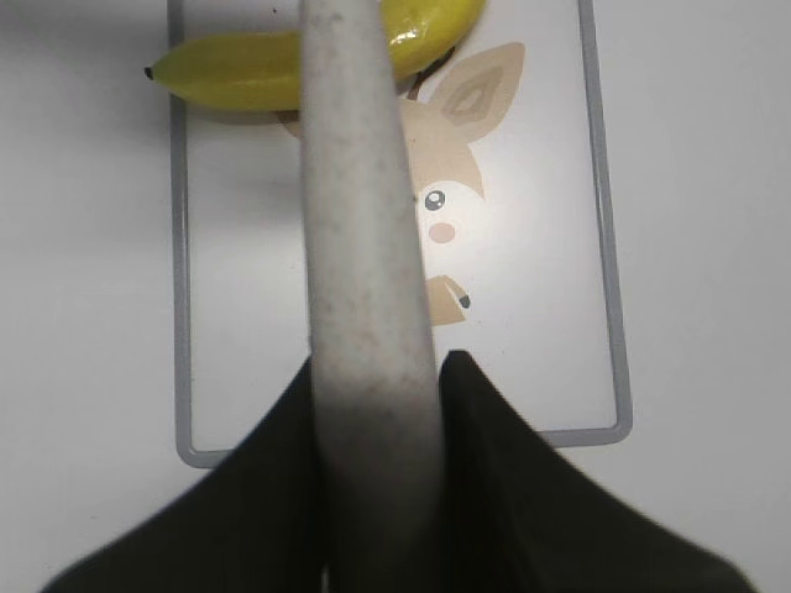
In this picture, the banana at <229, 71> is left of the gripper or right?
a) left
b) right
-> a
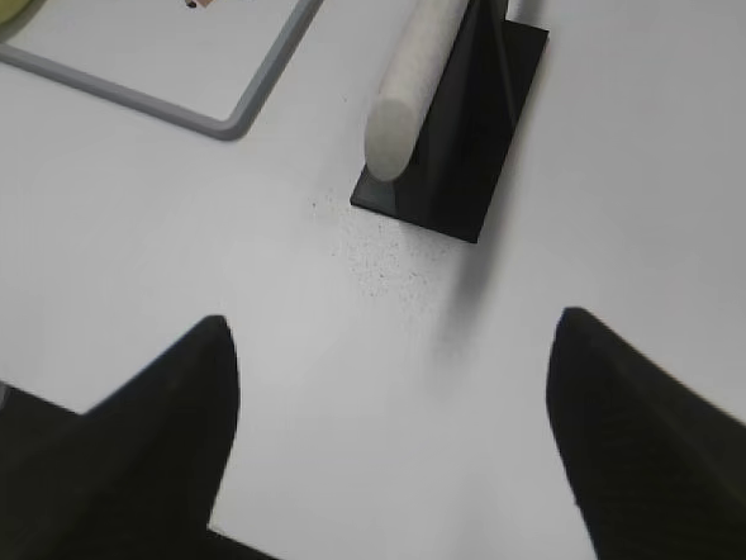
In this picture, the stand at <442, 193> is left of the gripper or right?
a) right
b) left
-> a
